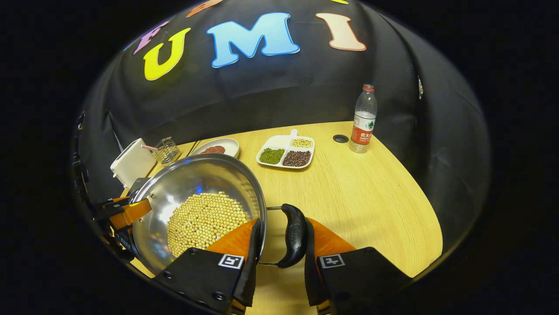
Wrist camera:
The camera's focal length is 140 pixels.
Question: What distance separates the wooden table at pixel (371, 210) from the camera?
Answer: 0.228 m

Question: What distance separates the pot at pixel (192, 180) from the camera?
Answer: 0.244 m

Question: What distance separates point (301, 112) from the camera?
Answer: 0.557 m

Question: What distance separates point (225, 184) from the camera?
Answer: 0.235 m

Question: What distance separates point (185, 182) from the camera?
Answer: 0.241 m

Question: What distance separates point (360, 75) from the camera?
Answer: 0.420 m

